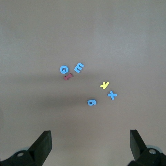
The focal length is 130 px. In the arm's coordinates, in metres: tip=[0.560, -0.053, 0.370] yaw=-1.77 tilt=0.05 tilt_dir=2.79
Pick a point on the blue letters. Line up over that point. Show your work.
Blue letters: at (91, 102)
Going straight down, the gripper lands at: (97, 83)
Offset right in the image ≈ -0.025 m
Offset up in the image ≈ -0.080 m
Image right, in the arm's axes = (cos(yaw), sin(yaw)) = (cos(-1.77), sin(-1.77)) = (-0.198, -0.980)
Image up, in the arm's axes = (-sin(yaw), cos(yaw)) = (0.980, -0.198)
Move = offset right · image right + offset up · image up = -0.025 · (-0.198, -0.980) + (-0.080) · (0.980, -0.198) = (-0.073, 0.040) m
New position = tip + move = (0.560, -0.053) + (-0.073, 0.040) = (0.487, -0.013) m
Distance to move = √((-0.073)² + 0.040²) = 0.083 m
Lined up already (within 0.02 m)? 0.083 ≥ 0.02, so no
